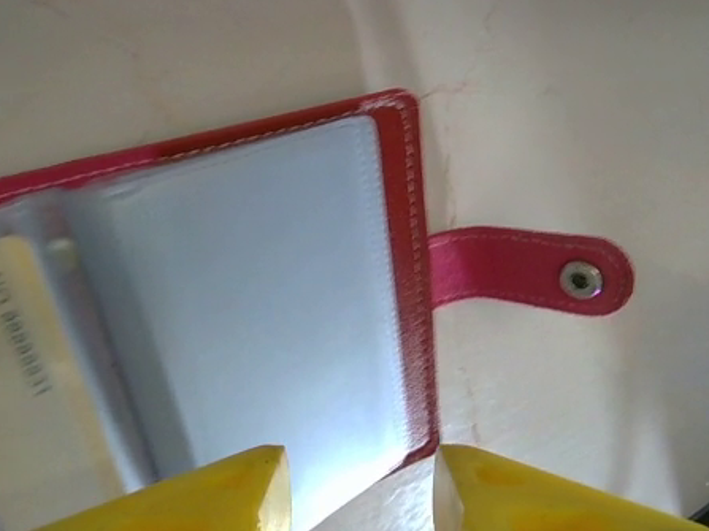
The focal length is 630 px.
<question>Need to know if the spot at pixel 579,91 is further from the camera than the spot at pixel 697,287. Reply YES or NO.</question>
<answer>NO</answer>
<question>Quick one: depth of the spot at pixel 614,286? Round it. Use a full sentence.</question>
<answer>The camera sees the spot at pixel 614,286 at a depth of 15 cm.</answer>
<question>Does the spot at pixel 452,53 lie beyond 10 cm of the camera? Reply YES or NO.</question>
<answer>YES</answer>
